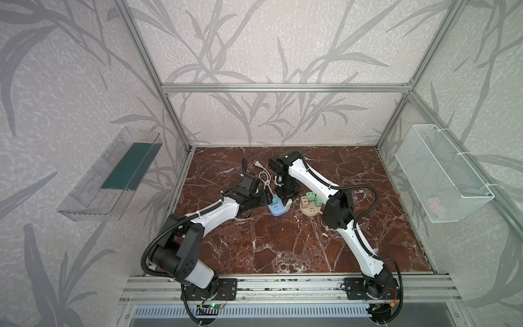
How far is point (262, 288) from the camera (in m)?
0.77
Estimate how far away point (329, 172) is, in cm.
111.6
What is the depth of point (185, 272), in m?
0.46
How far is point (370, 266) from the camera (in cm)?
64.8
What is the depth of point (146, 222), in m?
0.89
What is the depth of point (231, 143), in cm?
127.4
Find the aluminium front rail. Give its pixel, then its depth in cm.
(227, 290), 74.6 cm
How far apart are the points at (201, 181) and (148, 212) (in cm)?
27.2
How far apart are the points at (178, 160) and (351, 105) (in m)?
1.03
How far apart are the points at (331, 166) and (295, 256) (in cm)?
54.6
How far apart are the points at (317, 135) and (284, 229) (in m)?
0.61
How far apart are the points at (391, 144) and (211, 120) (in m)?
1.05
